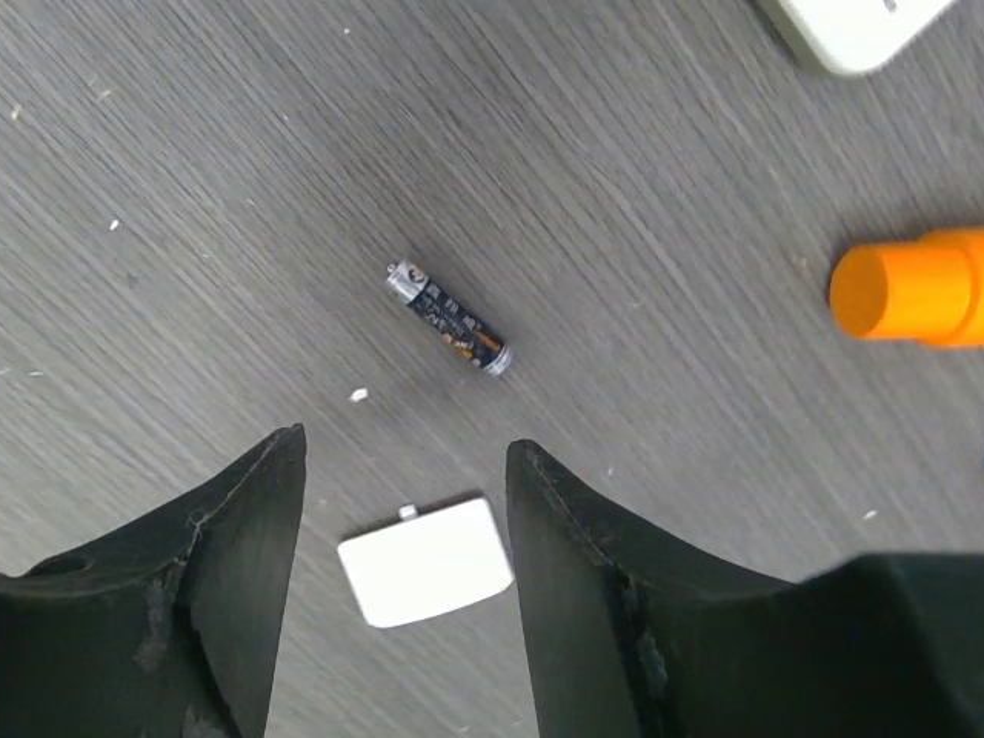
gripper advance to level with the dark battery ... 4.2 cm
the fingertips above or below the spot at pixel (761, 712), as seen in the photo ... above
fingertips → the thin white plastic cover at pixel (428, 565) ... 7.6 cm
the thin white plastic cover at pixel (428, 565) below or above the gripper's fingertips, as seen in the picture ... below
